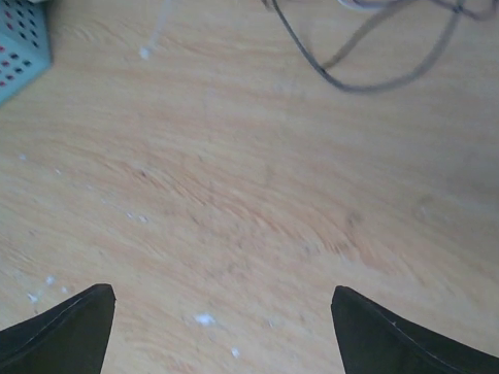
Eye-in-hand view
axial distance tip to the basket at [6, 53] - 13.2 inches
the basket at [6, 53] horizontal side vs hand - Left
